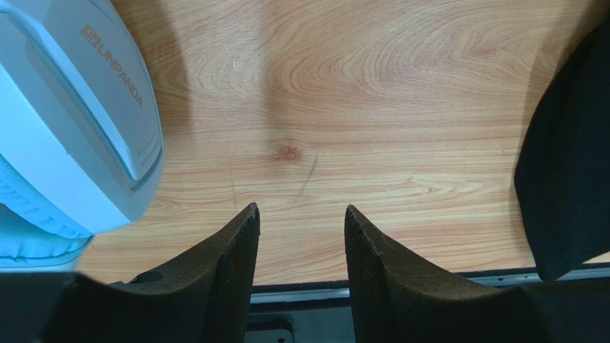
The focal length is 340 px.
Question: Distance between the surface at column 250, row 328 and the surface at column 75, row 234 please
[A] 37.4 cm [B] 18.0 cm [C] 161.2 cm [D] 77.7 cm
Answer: B

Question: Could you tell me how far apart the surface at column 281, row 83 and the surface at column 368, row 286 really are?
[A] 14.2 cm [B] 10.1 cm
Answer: A

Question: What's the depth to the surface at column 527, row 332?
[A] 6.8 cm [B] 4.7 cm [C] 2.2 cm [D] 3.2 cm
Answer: D

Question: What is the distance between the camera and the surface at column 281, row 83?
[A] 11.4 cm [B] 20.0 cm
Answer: B

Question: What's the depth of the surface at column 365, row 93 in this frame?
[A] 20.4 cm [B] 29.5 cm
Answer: A

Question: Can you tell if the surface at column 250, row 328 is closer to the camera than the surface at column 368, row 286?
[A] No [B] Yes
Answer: A

